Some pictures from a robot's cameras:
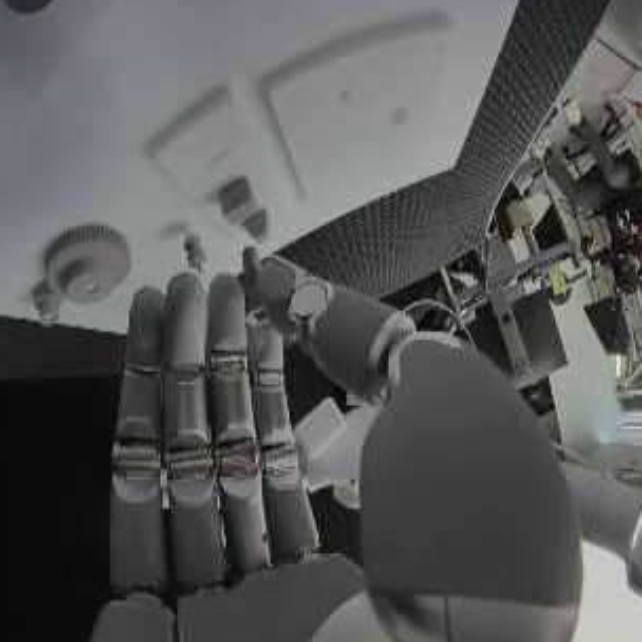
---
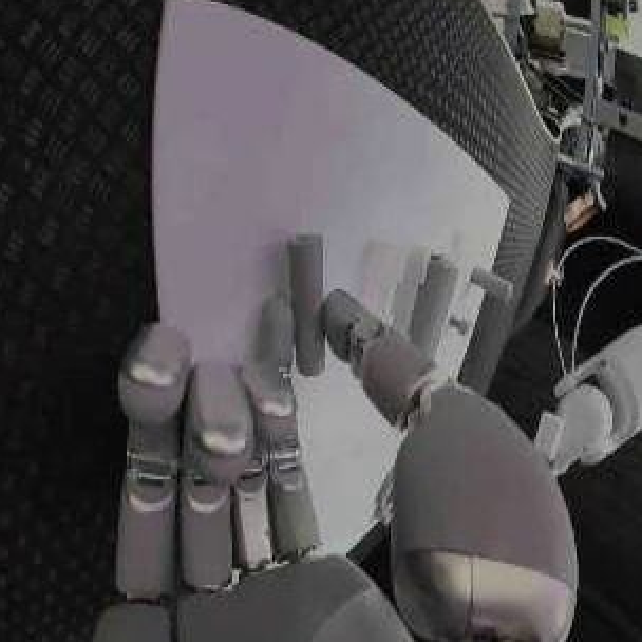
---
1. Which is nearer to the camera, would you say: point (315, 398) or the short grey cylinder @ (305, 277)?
Going with the short grey cylinder @ (305, 277).
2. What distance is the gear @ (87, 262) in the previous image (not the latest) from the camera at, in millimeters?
Roughly 147 mm from the viewpoint.
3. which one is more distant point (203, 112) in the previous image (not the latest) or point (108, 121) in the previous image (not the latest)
Probably point (203, 112) in the previous image (not the latest).
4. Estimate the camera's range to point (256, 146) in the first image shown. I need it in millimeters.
The camera is 164 mm from point (256, 146) in the first image shown.
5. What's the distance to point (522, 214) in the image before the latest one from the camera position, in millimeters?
About 1111 mm from the camera.
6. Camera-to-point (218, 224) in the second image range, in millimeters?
Maybe 99 mm.
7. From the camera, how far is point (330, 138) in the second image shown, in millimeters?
I'd say 118 mm.
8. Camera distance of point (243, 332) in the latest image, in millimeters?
The camera is 119 mm from point (243, 332) in the latest image.
